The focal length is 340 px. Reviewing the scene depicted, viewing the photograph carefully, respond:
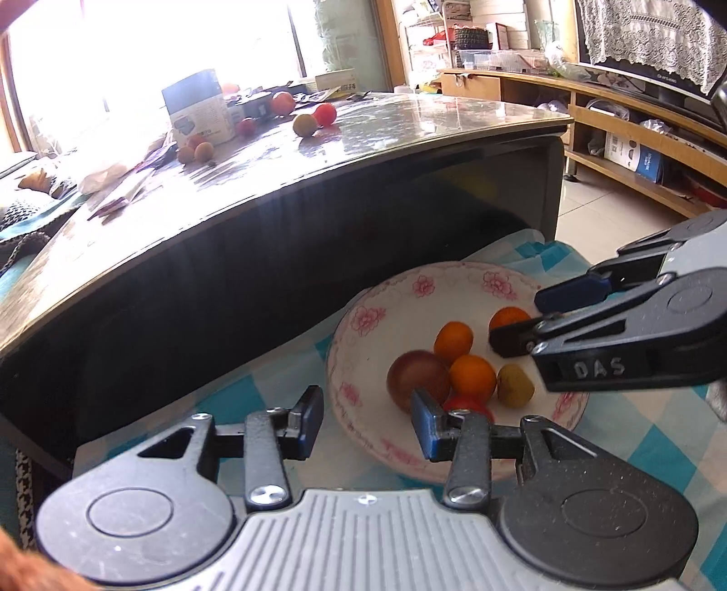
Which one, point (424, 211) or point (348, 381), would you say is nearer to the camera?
point (348, 381)

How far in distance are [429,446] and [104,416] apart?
283mm

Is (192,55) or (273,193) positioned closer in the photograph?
(273,193)

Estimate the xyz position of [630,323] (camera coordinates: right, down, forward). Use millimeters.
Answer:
(85, 3, 84)

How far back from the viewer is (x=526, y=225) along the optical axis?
1.108 ft

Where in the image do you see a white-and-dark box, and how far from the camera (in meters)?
(201,108), 0.390 meters

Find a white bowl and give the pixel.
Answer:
(385, 313)

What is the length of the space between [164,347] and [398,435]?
0.178 meters

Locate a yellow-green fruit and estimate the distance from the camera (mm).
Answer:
(514,387), 195 mm

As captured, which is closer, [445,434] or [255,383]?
[445,434]

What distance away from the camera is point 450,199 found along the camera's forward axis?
0.264 metres

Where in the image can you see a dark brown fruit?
(416, 380)

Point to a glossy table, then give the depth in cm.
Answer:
[410,146], 20.5 cm

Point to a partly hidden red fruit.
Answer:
(472,403)

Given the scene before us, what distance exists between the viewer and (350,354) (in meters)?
0.244

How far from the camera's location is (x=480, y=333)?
10.00 inches

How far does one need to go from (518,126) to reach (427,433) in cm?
25.6

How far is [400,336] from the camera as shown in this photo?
26.4 centimetres

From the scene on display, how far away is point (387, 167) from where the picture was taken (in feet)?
0.697

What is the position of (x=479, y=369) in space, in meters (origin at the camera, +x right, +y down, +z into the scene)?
(0.072, 0.035, 0.205)

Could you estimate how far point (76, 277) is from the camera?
169 mm

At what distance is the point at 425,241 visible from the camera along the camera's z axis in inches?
11.08

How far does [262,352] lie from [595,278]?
0.246 metres
